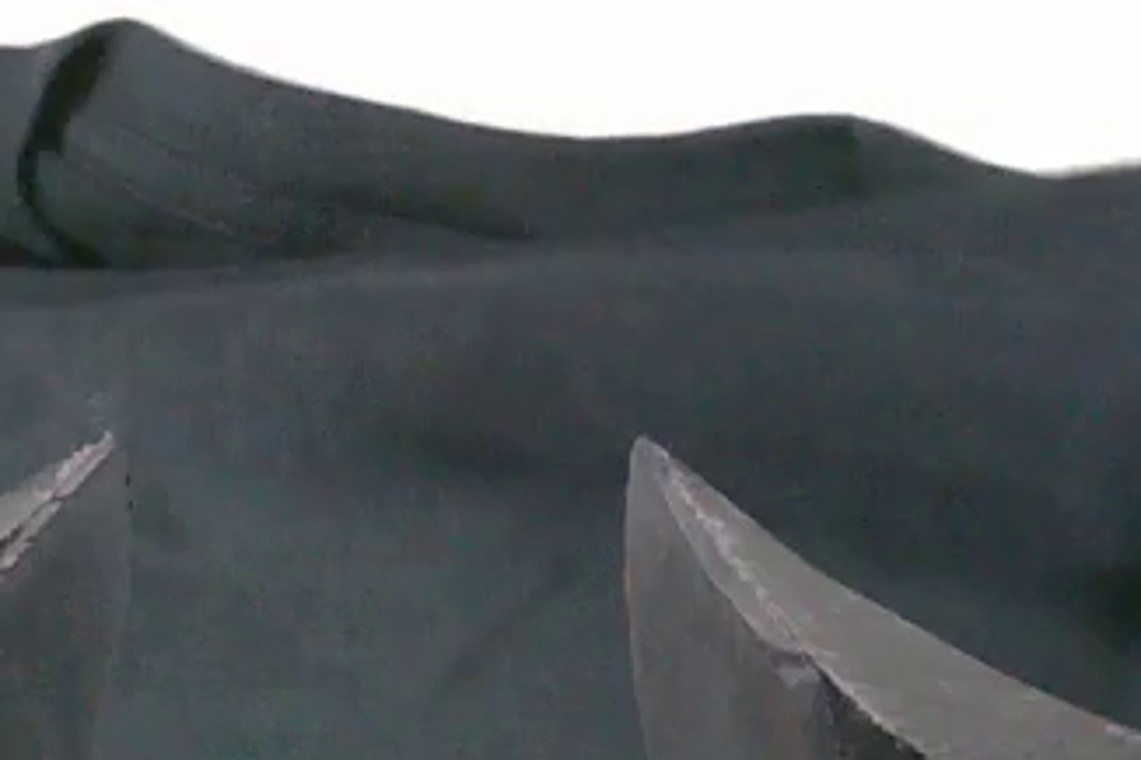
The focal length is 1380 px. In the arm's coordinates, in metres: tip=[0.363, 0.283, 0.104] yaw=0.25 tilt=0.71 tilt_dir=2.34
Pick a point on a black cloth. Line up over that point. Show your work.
Black cloth: at (379, 337)
Going straight down, the gripper lands at: (542, 340)
Offset right in the picture ≈ -0.024 m
Offset up in the picture ≈ -0.001 m
Picture right, in the arm's axes = (cos(yaw), sin(yaw)) = (cos(0.25), sin(0.25)) = (0.969, 0.247)
Picture up, in the arm's axes = (-sin(yaw), cos(yaw)) = (-0.247, 0.969)
Move = offset right × picture right + offset up × picture up = -0.024 × (0.969, 0.247) + (-0.001) × (-0.247, 0.969) = (-0.023, -0.007) m
Target = tip + move = (0.363, 0.283) + (-0.023, -0.007) = (0.340, 0.276) m
Distance to move = √((-0.023)² + (-0.007)²) = 0.024 m
Lined up before moving (within 0.02 m)? 0.024 ≥ 0.02, so no
